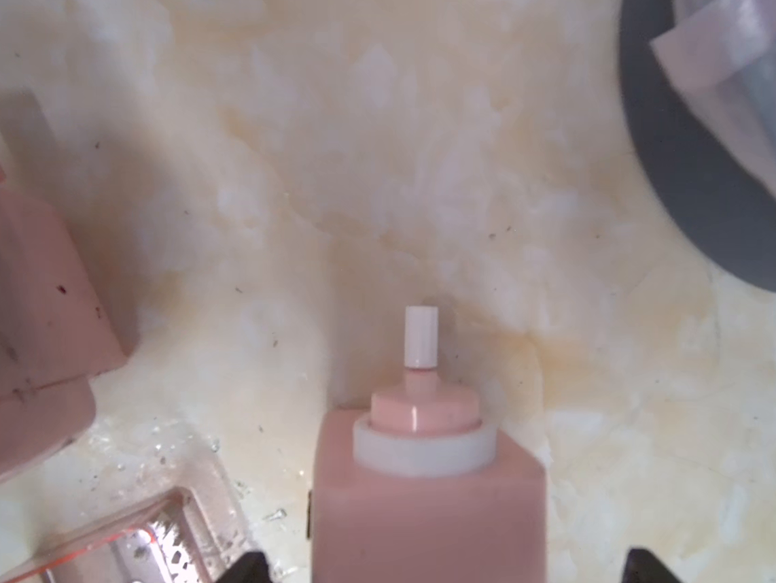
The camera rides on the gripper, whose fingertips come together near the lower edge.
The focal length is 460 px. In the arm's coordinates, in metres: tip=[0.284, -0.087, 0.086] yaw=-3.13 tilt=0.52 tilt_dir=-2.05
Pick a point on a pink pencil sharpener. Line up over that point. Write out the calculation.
Pink pencil sharpener: pixel (431, 550)
Going straight down, the gripper lands at: (443, 575)
Offset right in the image ≈ -0.003 m
Offset up in the image ≈ 0.005 m
Image right, in the arm's axes = (cos(yaw), sin(yaw)) = (cos(-3.13), sin(-3.13)) = (-1.000, -0.012)
Image up, in the arm's axes = (-sin(yaw), cos(yaw)) = (0.012, -1.000)
Move = offset right × image right + offset up × image up = -0.003 × (-1.000, -0.012) + 0.005 × (0.012, -1.000) = (0.003, -0.005) m
Target = tip + move = (0.284, -0.087) + (0.003, -0.005) = (0.287, -0.092) m
Length of the move = √(0.003² + (-0.005)²) = 0.006 m
Lined up already (within 0.02 m)? 0.006 < 0.02, so yes
